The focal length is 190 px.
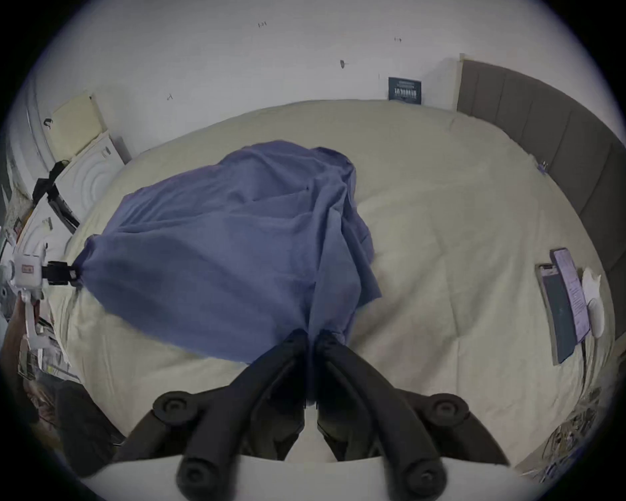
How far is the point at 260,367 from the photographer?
0.226 feet

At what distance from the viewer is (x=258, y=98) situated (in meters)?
0.732

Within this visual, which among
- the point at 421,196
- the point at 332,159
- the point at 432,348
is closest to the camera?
the point at 432,348

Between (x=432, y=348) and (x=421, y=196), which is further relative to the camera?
(x=421, y=196)

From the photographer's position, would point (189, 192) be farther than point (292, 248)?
Yes

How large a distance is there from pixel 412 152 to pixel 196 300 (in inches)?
15.68

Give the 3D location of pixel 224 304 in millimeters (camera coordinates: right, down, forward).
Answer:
(-85, 52, 165)

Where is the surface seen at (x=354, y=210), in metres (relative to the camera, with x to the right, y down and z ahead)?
(0.045, -0.043, 0.198)

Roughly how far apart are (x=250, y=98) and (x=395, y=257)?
103.8 cm

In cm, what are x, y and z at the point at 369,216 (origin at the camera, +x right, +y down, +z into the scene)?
(6.5, -3.9, 20.9)

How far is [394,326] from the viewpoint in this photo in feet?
0.457

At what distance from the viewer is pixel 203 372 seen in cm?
13.8

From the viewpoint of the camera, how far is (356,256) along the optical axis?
16.2cm

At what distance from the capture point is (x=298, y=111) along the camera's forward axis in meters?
0.573

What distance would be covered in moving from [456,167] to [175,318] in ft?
1.523

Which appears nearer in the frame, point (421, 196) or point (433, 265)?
point (433, 265)

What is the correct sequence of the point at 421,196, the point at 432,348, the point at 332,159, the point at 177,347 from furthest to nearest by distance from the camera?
the point at 332,159 > the point at 421,196 > the point at 177,347 > the point at 432,348

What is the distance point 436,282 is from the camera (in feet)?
0.506

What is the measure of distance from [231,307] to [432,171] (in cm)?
33.5

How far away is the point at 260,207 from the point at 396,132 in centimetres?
36.2

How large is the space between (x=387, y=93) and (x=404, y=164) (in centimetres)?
78.7

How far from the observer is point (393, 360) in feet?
0.407

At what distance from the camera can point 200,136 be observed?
60.1cm
